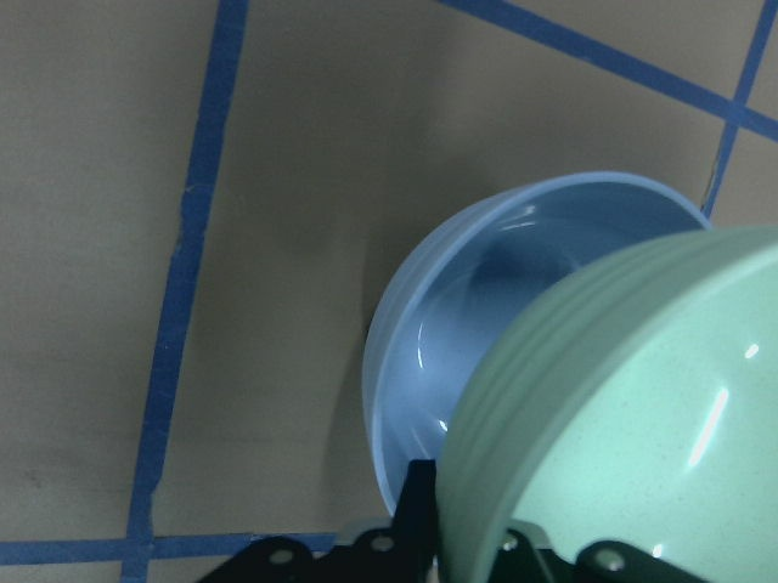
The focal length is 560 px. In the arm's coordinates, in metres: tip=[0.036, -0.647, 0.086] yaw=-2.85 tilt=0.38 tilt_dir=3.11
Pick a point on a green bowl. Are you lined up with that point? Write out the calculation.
Green bowl: pixel (632, 413)
Where the gripper would land: (348, 385)
Offset right in the picture ≈ 0.059 m
Offset up in the picture ≈ 0.019 m (as if seen from straight overhead; perspective puts the point's pixel below the landing spot)
Picture right, in the arm's axes = (cos(yaw), sin(yaw)) = (cos(-2.85), sin(-2.85)) = (-0.958, -0.287)
Picture up, in the arm's axes = (-sin(yaw), cos(yaw)) = (0.287, -0.958)
Move = offset right × picture right + offset up × picture up = 0.059 × (-0.958, -0.287) + 0.019 × (0.287, -0.958) = (-0.051, -0.035) m
Target = tip + move = (0.036, -0.647) + (-0.051, -0.035) = (-0.015, -0.682) m
Length of the move = √((-0.051)² + (-0.035)²) = 0.062 m
Lined up (within 0.02 m)? 0.062 ≥ 0.02, so no
